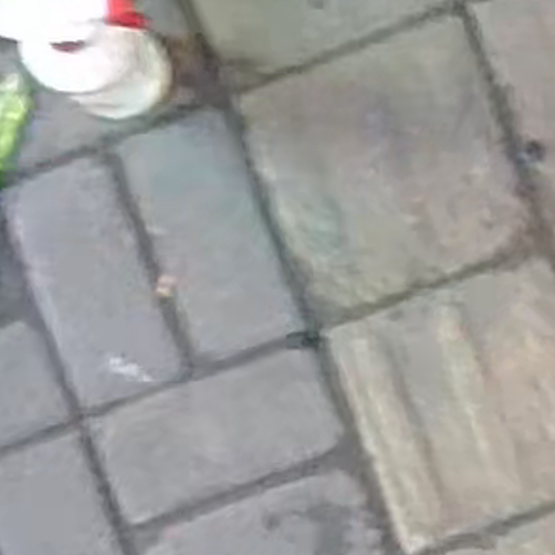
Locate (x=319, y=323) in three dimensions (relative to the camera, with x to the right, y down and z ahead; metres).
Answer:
(0.034, 0.037, 0.943)

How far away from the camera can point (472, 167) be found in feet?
3.030

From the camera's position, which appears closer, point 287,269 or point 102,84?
point 102,84

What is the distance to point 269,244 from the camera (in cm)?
94.9

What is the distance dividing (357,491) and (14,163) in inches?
14.91

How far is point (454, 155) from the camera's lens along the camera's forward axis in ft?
3.035

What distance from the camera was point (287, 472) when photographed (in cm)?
94.8

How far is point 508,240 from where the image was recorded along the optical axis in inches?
36.08

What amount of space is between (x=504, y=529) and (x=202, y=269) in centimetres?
31.5

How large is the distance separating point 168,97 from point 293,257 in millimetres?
161

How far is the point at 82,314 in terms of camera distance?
3.195ft

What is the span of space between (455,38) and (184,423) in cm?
37.4

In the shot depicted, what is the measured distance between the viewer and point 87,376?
97.1 centimetres

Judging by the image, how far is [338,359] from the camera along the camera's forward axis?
3.082 feet

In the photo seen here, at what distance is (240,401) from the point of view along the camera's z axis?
0.953 metres

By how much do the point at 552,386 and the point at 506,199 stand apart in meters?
0.151

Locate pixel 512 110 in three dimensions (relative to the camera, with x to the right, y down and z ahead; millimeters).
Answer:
(185, -132, 922)

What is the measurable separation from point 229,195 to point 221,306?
3.48 inches

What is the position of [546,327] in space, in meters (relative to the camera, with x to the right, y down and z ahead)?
(0.209, 0.039, 0.906)

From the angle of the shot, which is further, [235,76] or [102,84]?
[235,76]
